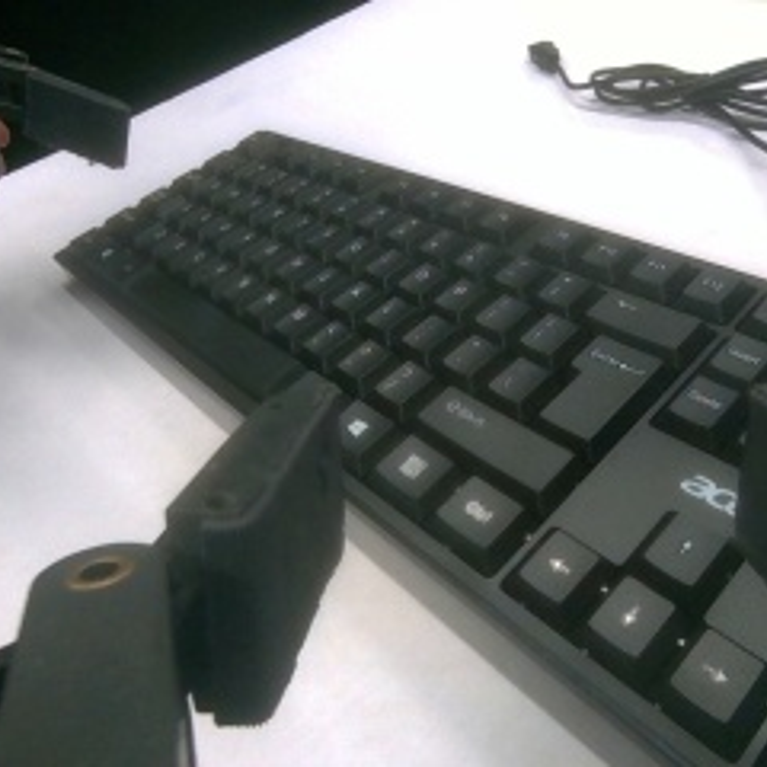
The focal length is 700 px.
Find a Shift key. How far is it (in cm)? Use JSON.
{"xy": [522, 461], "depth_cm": 17.1}
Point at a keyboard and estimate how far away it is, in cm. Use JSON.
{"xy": [548, 353], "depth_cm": 19.4}
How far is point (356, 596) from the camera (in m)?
0.172
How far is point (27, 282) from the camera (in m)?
0.337
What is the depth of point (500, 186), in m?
0.311
